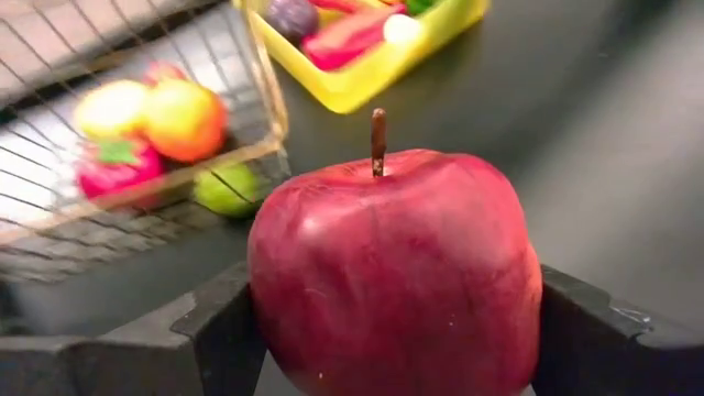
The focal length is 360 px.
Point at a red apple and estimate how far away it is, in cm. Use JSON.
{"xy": [395, 276], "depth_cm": 7.0}
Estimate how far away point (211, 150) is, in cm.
34.5
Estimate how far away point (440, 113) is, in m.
0.37
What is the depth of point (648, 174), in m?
0.33
